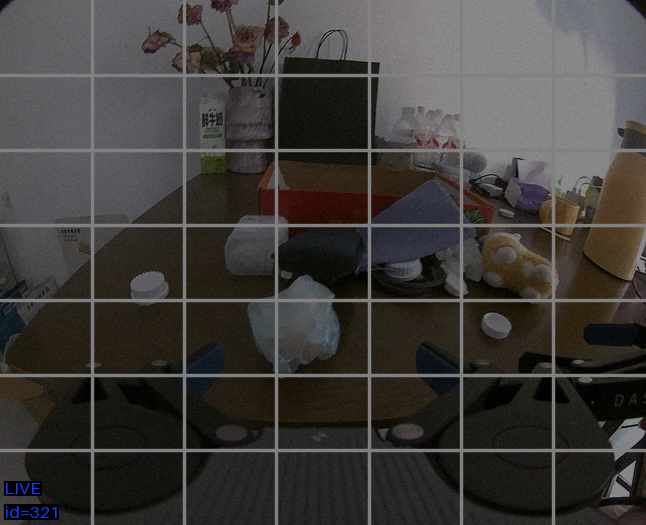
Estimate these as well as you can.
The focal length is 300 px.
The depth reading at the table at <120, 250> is 0.358 metres.
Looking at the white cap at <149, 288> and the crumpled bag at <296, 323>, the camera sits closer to the crumpled bag.
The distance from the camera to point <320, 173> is 0.576 metres.
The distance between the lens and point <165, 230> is 0.425 metres.
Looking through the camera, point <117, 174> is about 0.861 metres away.
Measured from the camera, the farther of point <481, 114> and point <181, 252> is point <481, 114>.
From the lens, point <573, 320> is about 0.271 metres away.
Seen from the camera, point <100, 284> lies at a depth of 0.286 metres.
